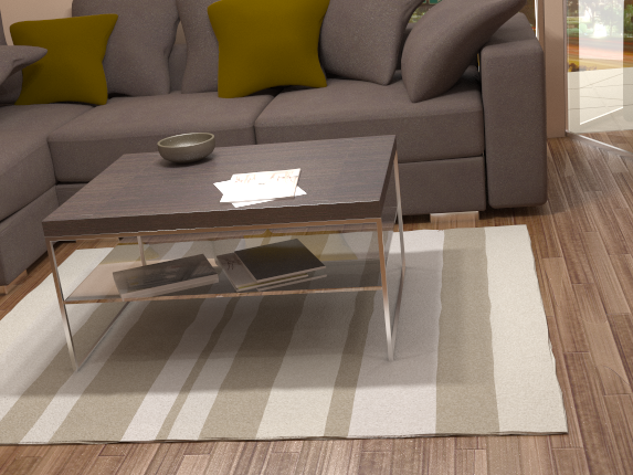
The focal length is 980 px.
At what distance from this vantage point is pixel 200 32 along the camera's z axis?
16.9ft

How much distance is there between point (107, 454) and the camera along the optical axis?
2838mm

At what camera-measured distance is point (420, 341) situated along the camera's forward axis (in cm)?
332

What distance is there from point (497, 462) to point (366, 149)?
1428mm

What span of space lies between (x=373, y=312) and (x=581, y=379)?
2.87 feet

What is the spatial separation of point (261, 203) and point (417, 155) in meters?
1.43

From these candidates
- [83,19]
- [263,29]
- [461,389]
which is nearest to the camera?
[461,389]

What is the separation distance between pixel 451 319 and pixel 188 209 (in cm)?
102

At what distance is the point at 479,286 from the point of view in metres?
3.71

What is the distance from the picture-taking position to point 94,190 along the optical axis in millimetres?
3497

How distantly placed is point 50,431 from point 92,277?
67cm

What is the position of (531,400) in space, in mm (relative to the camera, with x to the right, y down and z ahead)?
(630, 477, 2858)

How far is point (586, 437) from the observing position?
2658 mm

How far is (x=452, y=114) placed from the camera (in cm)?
430

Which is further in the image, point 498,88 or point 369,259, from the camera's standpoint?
point 498,88

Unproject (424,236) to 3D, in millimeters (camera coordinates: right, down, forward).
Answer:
(478, -2, 4333)

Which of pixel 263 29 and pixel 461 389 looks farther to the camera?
pixel 263 29

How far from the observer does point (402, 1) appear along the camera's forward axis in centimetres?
472

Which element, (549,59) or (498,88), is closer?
(498,88)

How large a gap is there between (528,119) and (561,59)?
4.86 feet

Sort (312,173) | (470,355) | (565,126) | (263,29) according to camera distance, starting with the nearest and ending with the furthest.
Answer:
(470,355)
(312,173)
(263,29)
(565,126)

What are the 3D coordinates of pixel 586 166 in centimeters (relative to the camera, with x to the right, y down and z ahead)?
(140, -37, 511)

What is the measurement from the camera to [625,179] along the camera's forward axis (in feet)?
15.8
